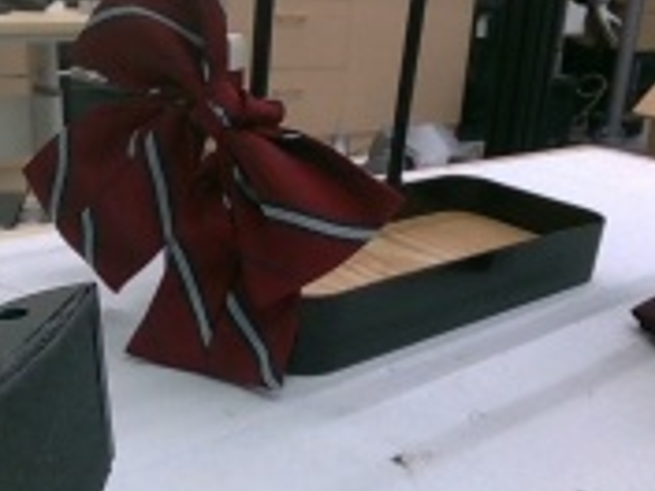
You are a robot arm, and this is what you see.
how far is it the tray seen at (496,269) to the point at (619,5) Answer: 3.61 m
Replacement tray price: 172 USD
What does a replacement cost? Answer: A replacement tray costs 172 USD.
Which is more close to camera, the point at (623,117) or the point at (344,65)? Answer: the point at (344,65)
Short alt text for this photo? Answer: Striped red bow beside a dark tray
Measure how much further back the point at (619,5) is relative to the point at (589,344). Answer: 3.24 m
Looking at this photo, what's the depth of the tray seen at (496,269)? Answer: 0.33 m
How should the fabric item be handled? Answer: Grip it gently by the knot so the loops aren't crushed.
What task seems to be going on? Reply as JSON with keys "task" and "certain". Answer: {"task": "moving a striped red bow to or from a dark tray", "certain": false}
